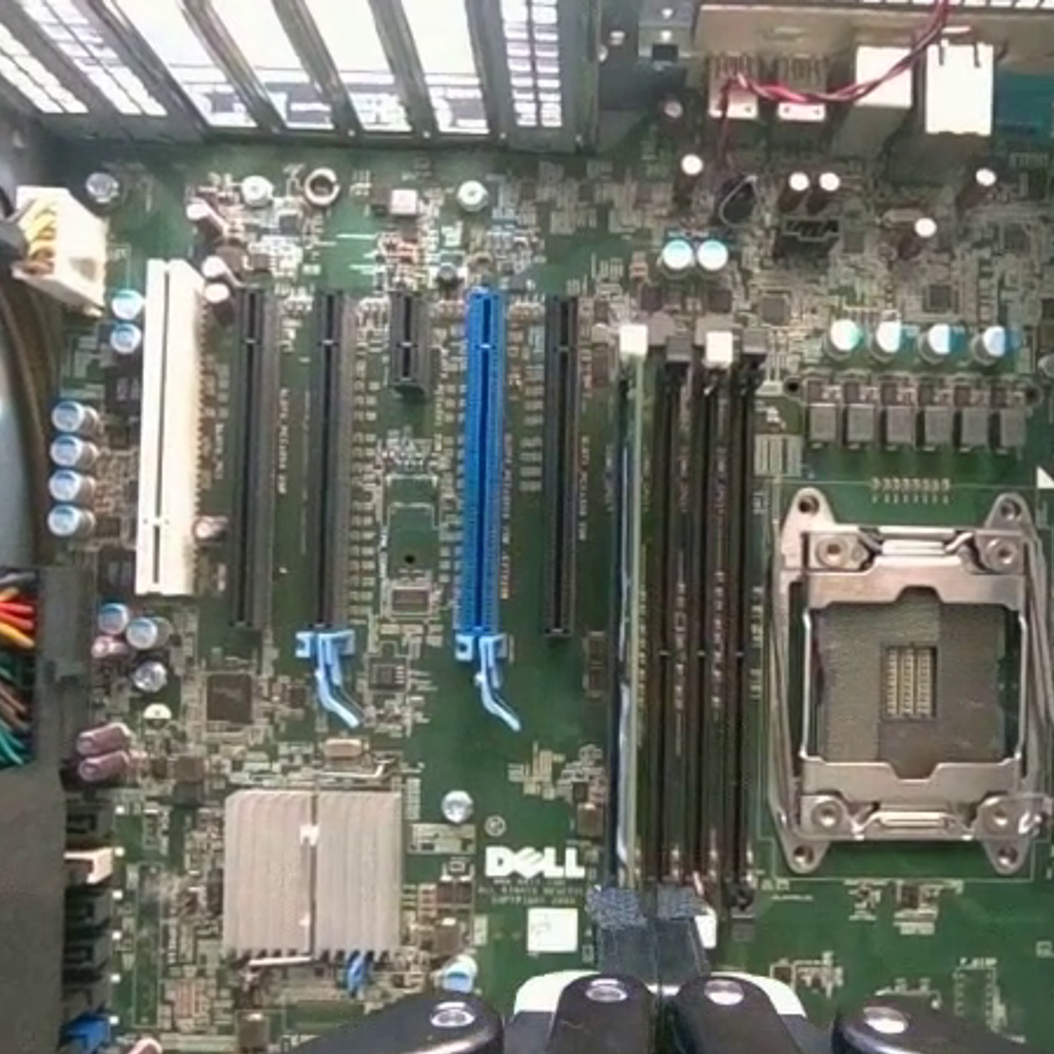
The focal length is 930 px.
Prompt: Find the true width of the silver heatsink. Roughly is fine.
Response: around 4 cm

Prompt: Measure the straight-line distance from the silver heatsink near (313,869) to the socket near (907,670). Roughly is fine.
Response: around 17 cm

